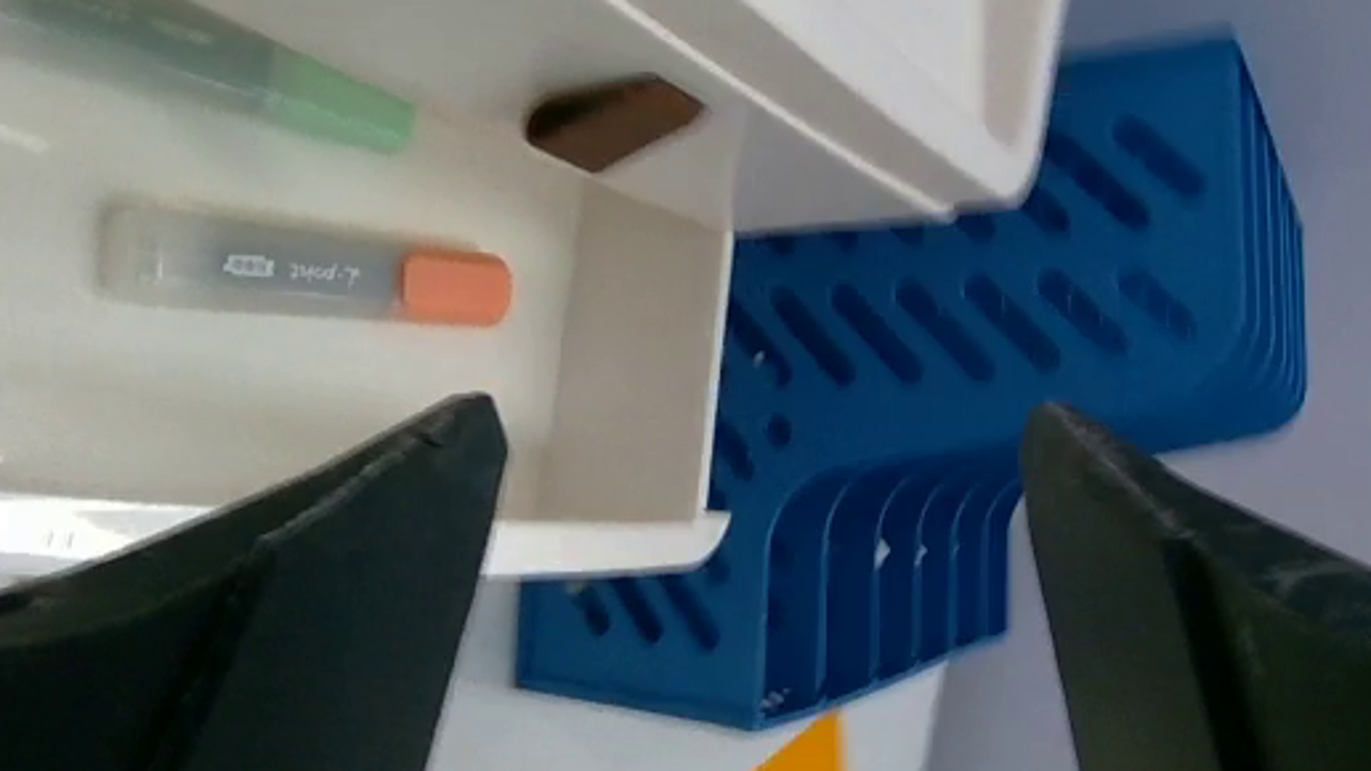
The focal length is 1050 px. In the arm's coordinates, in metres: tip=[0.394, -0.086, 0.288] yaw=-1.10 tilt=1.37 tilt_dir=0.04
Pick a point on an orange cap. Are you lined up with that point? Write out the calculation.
Orange cap: pixel (455, 288)
Spot straight below the gripper: (28, 458)
Offset right in the image ≈ 0.094 m
Offset up in the image ≈ 0.055 m
Image right, in the arm's axes = (cos(yaw), sin(yaw)) = (cos(-1.10), sin(-1.10)) = (0.454, -0.891)
Image up, in the arm's axes = (-sin(yaw), cos(yaw)) = (0.891, 0.454)
Move = offset right × image right + offset up × image up = 0.094 × (0.454, -0.891) + 0.055 × (0.891, 0.454) = (0.092, -0.059) m
Target = tip + move = (0.394, -0.086) + (0.092, -0.059) = (0.486, -0.145) m
Distance to move = √(0.092² + (-0.059)²) = 0.109 m
Lined up (within 0.02 m)? 0.109 ≥ 0.02, so no
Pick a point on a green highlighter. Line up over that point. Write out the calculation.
Green highlighter: pixel (205, 57)
Spot straight below the gripper: (28, 458)
Offset right in the image ≈ 0.011 m
Offset up in the image ≈ 0.096 m
Image right, in the arm's axes = (cos(yaw), sin(yaw)) = (cos(-1.10), sin(-1.10)) = (0.454, -0.891)
Image up, in the arm's axes = (-sin(yaw), cos(yaw)) = (0.891, 0.454)
Move = offset right × image right + offset up × image up = 0.011 × (0.454, -0.891) + 0.096 × (0.891, 0.454) = (0.091, 0.034) m
Target = tip + move = (0.394, -0.086) + (0.091, 0.034) = (0.485, -0.052) m
Distance to move = √(0.091² + 0.034²) = 0.097 m
Lined up before moving (within 0.02 m)? 0.097 ≥ 0.02, so no
